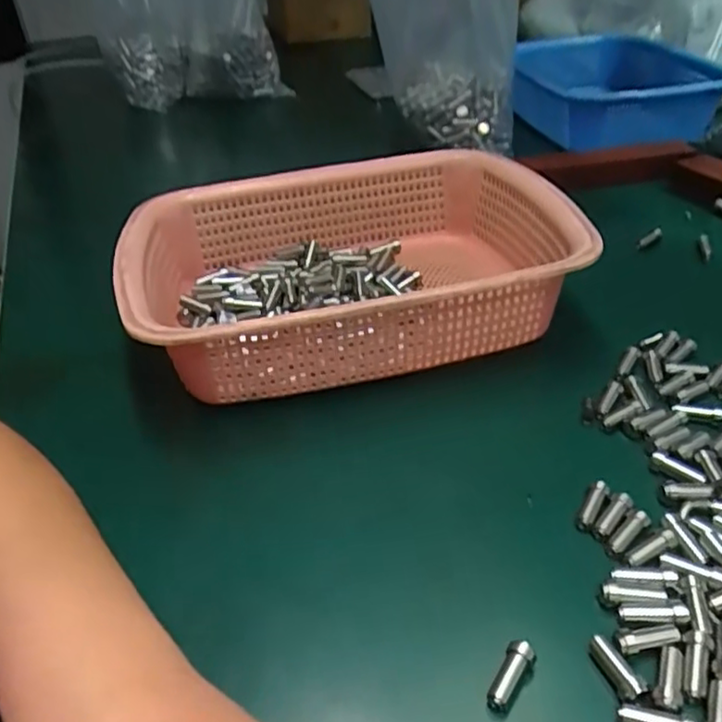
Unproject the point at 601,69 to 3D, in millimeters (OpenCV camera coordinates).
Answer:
(283, -343, 778)

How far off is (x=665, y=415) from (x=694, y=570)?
4.19 inches

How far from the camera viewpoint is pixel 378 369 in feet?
1.362

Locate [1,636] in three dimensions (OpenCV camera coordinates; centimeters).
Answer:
(-11.3, 8.6, 20.8)

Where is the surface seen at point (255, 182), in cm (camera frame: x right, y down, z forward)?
(-8.8, -14.8, 54.7)

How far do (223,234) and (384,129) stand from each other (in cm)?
75.6

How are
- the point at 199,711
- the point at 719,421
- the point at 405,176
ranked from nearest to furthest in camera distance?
the point at 199,711, the point at 719,421, the point at 405,176

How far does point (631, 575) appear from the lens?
29.0 centimetres

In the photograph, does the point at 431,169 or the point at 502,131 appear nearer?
the point at 431,169

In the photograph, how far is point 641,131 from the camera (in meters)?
0.680

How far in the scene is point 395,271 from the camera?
51.5 cm

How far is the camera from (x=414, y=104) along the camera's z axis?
0.664m

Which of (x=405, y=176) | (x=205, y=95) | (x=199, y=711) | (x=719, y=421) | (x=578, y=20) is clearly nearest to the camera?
(x=199, y=711)

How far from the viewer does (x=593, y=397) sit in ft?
1.288

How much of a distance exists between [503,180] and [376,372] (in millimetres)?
193

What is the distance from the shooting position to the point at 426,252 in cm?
55.3

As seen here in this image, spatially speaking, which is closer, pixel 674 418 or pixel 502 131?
pixel 674 418

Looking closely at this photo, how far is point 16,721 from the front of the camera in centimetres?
19.0

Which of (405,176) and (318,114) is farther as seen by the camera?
(318,114)

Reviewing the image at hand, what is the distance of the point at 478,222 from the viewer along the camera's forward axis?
53.2 centimetres

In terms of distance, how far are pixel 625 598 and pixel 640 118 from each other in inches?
21.13

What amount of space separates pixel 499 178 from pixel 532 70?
0.319m

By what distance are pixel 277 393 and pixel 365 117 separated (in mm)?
728
